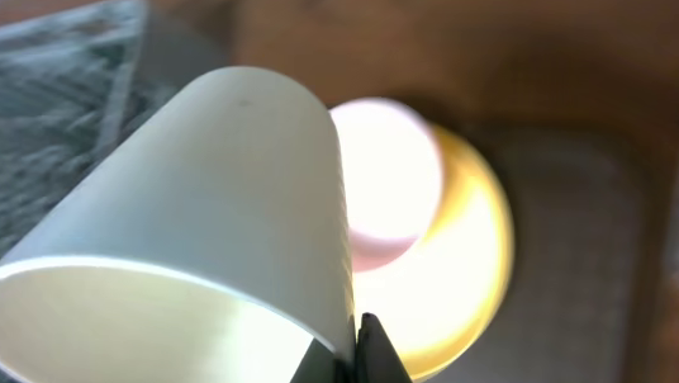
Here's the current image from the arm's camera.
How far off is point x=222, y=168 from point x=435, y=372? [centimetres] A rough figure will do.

Around 23cm, point to point.

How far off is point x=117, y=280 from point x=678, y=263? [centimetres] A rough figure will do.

Around 28cm, point to point.

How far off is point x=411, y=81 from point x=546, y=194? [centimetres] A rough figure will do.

Around 14cm, point to point.

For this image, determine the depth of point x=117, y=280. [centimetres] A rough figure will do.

Roughly 11cm from the viewpoint.

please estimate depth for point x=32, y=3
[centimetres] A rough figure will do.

67cm or so.

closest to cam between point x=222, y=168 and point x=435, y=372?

Going with point x=222, y=168.

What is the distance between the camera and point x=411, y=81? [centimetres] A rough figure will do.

Roughly 33cm.

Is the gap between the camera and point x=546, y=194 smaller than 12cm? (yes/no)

no

